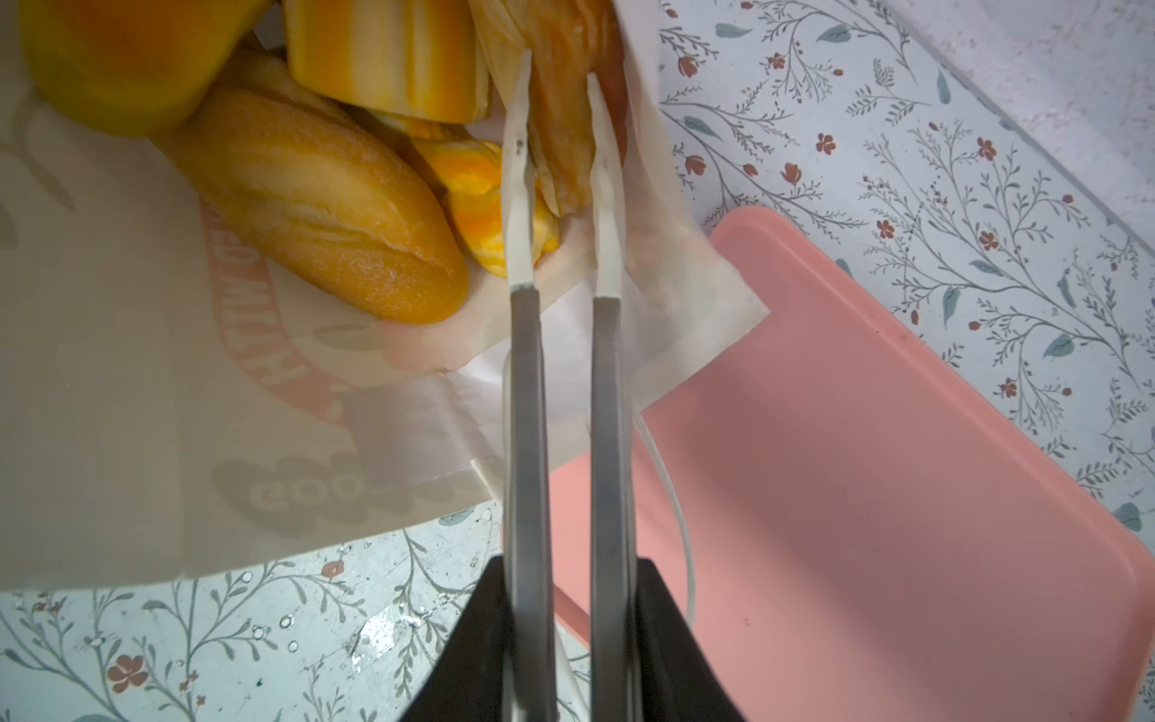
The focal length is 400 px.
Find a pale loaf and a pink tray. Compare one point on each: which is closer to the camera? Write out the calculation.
Pale loaf: pixel (325, 206), depth ≈ 14.9 cm
Pink tray: pixel (876, 468), depth ≈ 26.3 cm
Compare the depths: 14.9 < 26.3
Closer: pale loaf
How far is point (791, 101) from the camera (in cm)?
30.6
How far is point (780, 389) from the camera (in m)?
0.26
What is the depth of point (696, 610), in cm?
23.3
